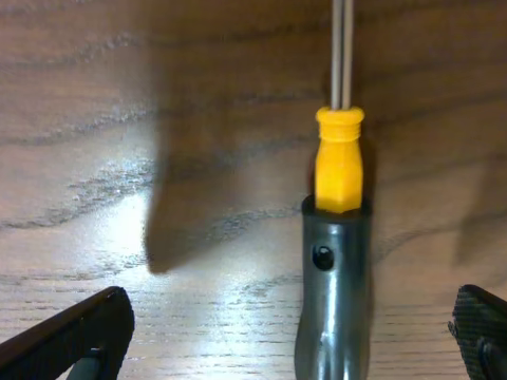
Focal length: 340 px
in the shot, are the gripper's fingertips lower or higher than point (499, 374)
higher
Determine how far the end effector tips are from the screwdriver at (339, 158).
4.6 centimetres
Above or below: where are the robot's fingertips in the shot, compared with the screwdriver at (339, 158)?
below
